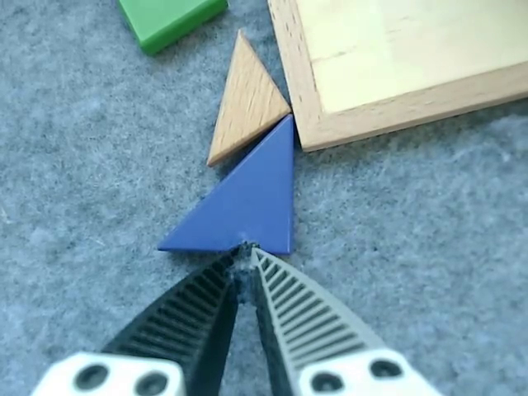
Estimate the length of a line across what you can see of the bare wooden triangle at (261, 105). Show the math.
Actual size ~ 2.4 cm
Edge pixels: (222, 96), (290, 112)
Apparent size = sqrt((290 - 222)**2 + (112 - 96)**2) = 70 px
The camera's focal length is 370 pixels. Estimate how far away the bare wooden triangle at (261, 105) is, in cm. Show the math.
Distance = focal length * actual size / apparent size = 370 * 2.4 / 70 = 12.7 cm
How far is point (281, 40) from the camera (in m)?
0.124
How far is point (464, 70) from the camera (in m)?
0.120
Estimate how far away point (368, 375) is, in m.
0.069
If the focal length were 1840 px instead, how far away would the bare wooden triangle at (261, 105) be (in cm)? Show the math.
Distance = focal length * actual size / apparent size = 1840 * 2.4 / 70 = 63.1 cm
